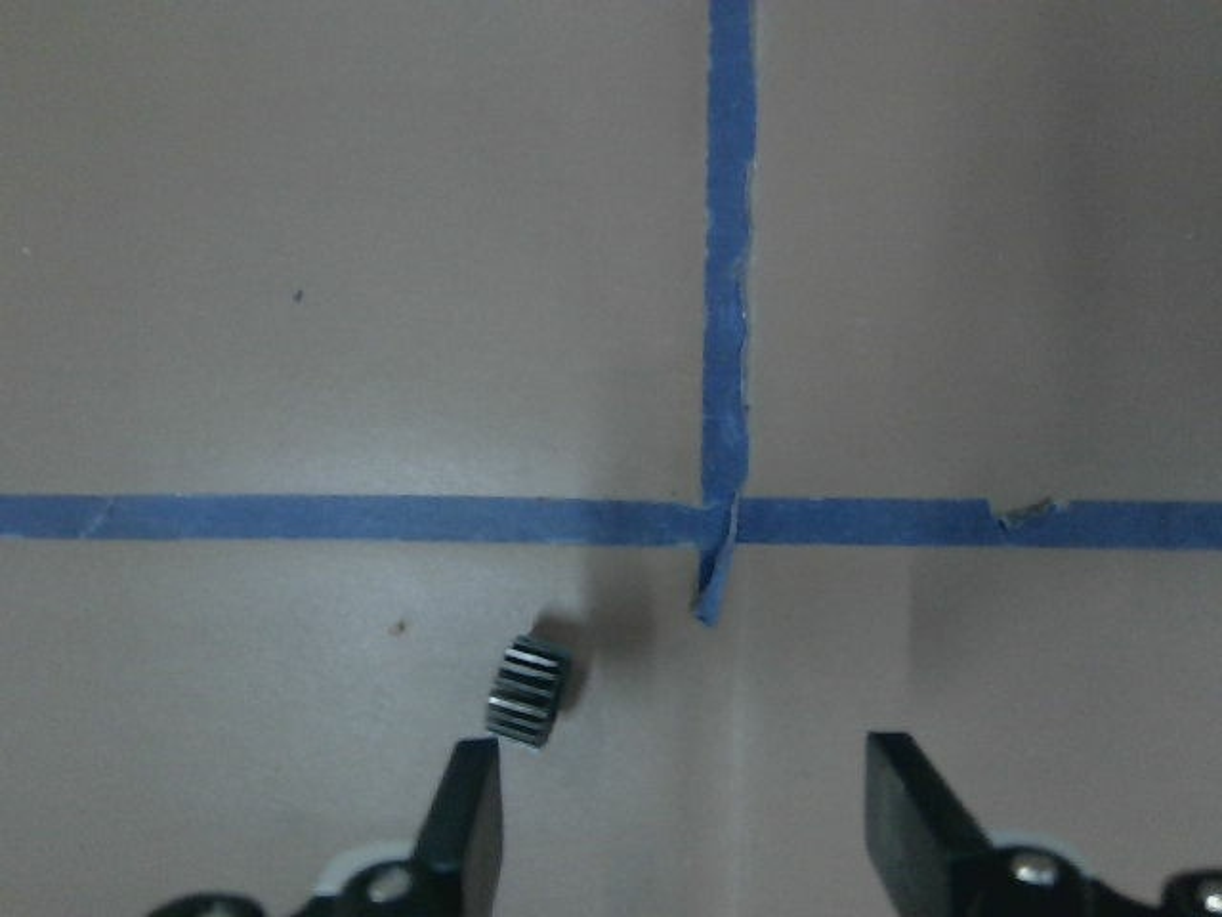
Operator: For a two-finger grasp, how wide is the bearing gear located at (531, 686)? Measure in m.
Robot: 0.015 m
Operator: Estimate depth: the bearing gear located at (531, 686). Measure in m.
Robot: 0.184 m
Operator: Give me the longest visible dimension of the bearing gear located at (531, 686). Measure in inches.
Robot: 0.8 in
